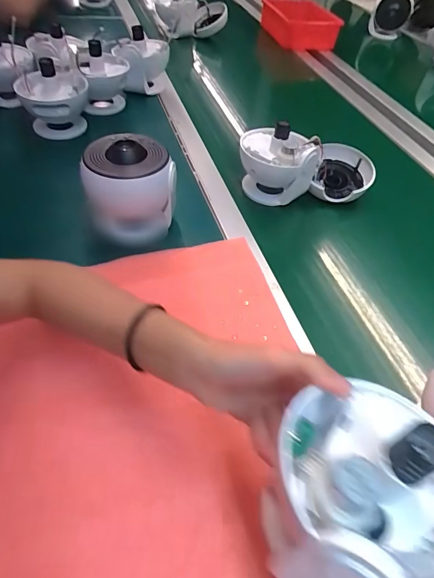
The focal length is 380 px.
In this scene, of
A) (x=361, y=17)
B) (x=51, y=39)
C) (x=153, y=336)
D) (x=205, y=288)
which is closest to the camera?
(x=153, y=336)

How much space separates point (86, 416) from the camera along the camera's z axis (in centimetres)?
36.0

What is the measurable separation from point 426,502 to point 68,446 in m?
0.281

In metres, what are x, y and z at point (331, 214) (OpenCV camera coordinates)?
(0.190, -0.124, 0.637)

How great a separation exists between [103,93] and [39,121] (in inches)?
5.50

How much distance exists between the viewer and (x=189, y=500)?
0.318 metres

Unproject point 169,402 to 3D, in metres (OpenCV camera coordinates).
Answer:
(-0.047, 0.111, 0.376)

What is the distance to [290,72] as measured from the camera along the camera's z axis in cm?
116.5

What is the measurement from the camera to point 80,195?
22.59 inches

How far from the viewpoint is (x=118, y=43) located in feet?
2.517

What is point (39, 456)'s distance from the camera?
332 mm

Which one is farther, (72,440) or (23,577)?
(72,440)

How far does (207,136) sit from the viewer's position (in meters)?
1.266

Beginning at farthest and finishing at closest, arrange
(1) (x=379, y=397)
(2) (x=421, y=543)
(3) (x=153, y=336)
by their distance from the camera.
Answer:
(3) (x=153, y=336) → (1) (x=379, y=397) → (2) (x=421, y=543)

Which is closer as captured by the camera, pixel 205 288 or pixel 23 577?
pixel 23 577

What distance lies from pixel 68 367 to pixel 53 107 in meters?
0.470

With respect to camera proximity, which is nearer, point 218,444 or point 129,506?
point 129,506

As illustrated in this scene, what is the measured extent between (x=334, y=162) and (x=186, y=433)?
0.531 metres

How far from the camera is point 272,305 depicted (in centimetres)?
45.5

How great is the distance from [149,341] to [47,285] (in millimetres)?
104

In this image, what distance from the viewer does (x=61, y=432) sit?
34.8 cm

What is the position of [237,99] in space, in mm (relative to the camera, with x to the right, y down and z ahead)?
(73, -689, 1389)

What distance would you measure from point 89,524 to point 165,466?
2.81 inches
